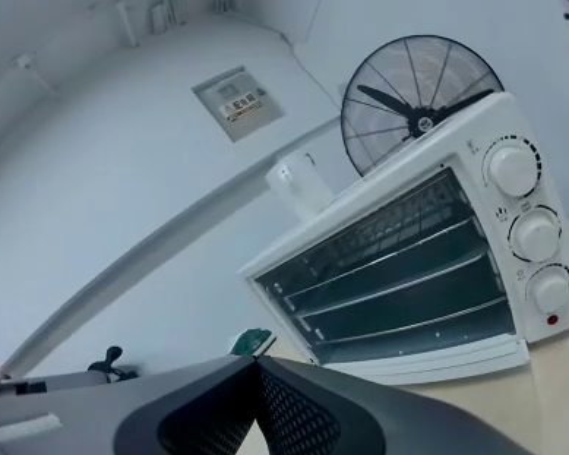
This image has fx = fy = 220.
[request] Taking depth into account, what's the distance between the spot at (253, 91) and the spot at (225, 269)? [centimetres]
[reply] 127 centimetres
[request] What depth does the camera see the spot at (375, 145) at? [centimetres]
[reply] 102 centimetres
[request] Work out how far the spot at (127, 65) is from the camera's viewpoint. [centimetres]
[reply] 129 centimetres
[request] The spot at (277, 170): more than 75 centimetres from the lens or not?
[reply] no
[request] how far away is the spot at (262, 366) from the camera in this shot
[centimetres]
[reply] 9 centimetres
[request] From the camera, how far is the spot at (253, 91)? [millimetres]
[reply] 1485 millimetres
